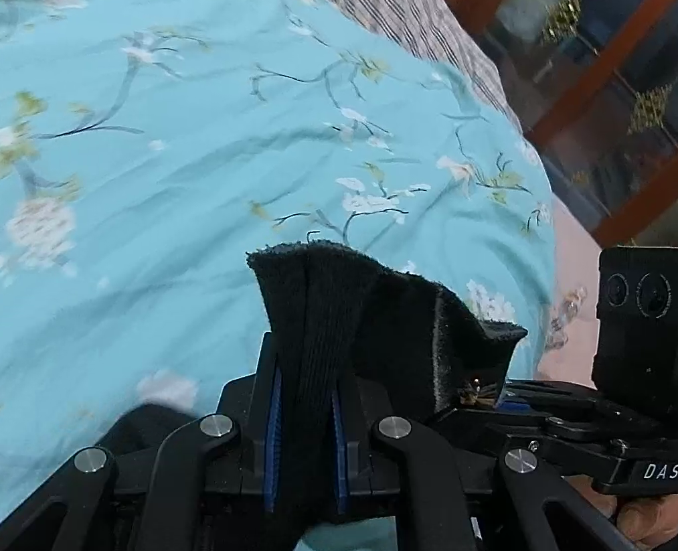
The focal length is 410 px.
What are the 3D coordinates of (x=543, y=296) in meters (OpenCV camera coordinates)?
(0.220, 0.026, 0.406)

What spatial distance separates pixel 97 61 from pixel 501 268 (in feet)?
1.412

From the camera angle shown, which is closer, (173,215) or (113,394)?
(113,394)

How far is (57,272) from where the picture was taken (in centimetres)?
20.3

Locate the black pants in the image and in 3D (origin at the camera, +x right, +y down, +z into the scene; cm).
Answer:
(314, 300), at (-0.6, 0.6, 10.1)

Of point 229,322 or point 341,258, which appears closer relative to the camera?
point 341,258

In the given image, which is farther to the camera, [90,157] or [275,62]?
[275,62]

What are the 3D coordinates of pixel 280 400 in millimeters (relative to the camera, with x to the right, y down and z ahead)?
(-14, 30, 95)

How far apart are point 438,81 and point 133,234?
1.680 ft

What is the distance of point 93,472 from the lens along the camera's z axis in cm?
6.1

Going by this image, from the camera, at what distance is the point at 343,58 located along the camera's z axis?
46.7cm

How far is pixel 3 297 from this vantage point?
7.05 inches

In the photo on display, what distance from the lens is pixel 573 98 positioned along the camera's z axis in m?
1.715

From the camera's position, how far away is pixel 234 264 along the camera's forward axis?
0.264 meters

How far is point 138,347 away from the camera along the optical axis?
0.210 m

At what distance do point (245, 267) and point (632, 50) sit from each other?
2.134 metres

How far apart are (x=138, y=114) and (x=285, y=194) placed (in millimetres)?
135

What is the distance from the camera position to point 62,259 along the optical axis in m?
0.208
